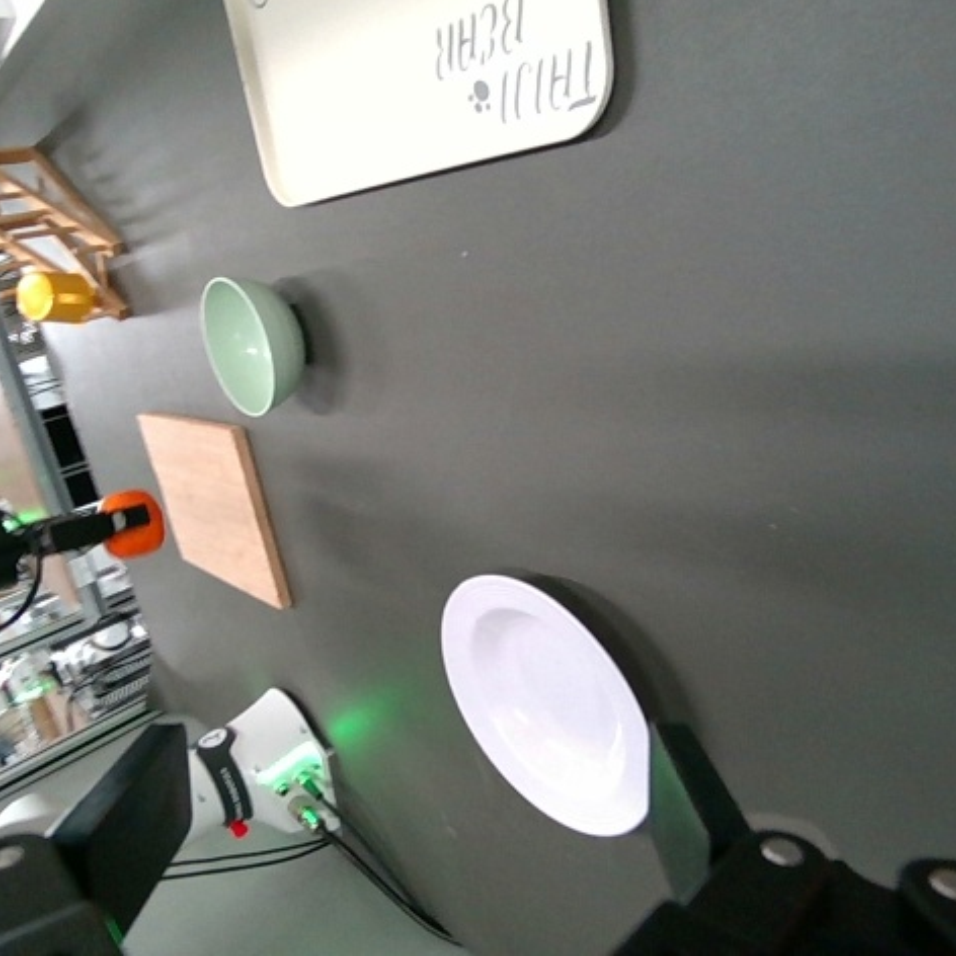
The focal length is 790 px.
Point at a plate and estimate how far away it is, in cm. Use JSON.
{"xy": [545, 701], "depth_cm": 64.0}
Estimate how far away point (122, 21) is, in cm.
80.7
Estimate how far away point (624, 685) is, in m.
0.533
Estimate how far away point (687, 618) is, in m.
0.504
